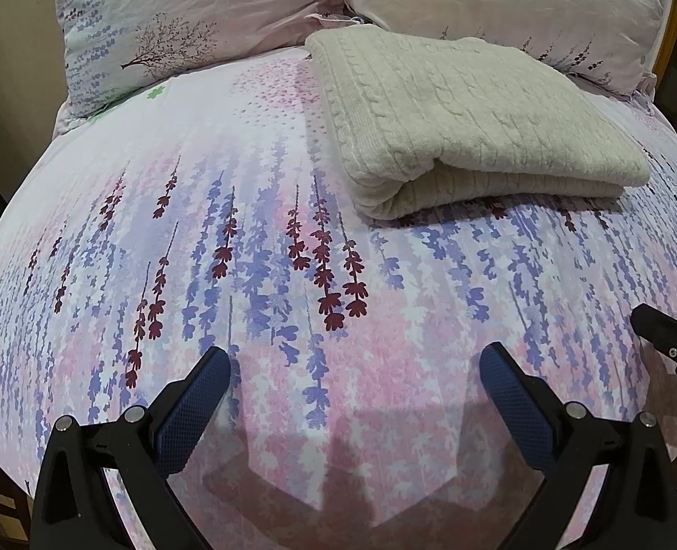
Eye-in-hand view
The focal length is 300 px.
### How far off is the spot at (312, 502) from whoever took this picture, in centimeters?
8 centimeters from the camera.

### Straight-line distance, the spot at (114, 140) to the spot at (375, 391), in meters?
About 0.32 meters.

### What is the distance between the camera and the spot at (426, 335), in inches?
Roughly 4 inches from the viewpoint.

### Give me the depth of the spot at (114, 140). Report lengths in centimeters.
It's roughly 22 centimeters from the lens.

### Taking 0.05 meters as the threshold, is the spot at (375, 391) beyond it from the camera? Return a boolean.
true

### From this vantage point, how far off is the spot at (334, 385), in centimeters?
10 centimeters.

